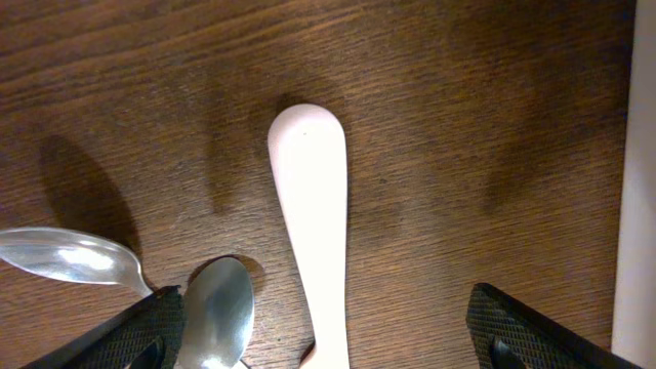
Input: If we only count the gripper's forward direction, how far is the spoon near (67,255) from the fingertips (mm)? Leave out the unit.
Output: 12
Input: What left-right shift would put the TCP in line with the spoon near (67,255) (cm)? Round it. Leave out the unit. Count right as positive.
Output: -8
